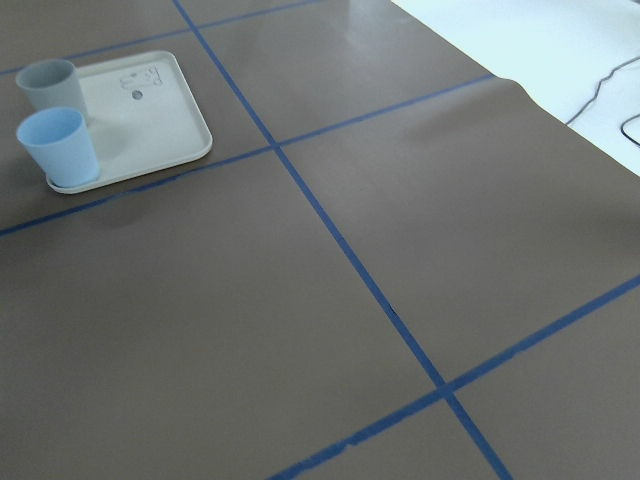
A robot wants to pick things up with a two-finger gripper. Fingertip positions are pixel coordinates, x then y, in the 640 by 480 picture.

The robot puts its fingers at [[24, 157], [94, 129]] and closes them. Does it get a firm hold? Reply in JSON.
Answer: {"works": true}

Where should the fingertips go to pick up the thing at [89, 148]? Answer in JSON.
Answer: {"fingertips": [[23, 158], [96, 131]]}

